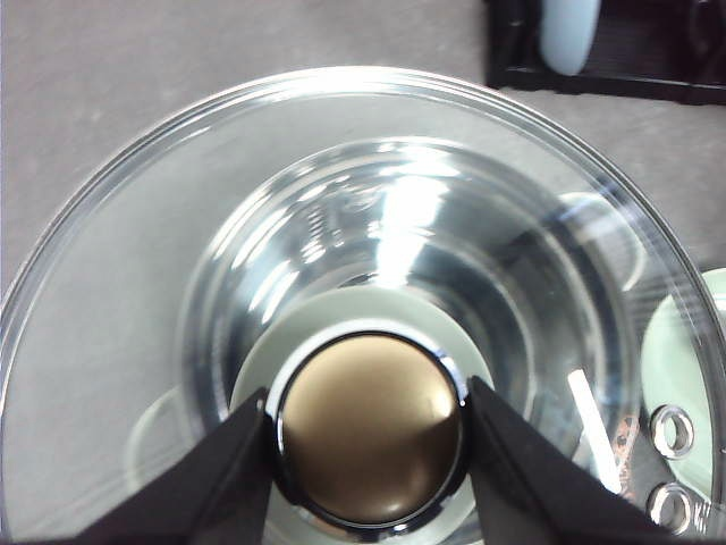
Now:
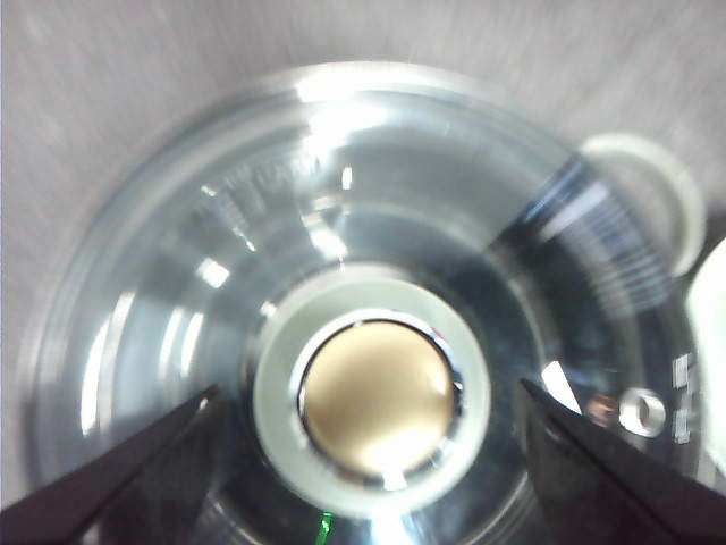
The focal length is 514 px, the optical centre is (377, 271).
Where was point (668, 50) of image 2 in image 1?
[637, 152]
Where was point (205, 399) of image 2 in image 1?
on the gripper
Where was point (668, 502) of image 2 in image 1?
on the gripper
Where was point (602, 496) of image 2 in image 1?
on the gripper
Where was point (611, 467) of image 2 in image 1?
on the gripper
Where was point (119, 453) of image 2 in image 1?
on the gripper
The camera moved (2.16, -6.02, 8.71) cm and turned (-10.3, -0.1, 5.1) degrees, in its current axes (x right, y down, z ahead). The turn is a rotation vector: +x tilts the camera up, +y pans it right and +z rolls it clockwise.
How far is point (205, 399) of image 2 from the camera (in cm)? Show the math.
In image 1: it moves with the camera, so can't triangulate
Depth by eye ≈ 11.4 cm
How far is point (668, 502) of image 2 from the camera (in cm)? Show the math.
In image 1: it moves with the camera, so can't triangulate
Depth by eye ≈ 7.5 cm
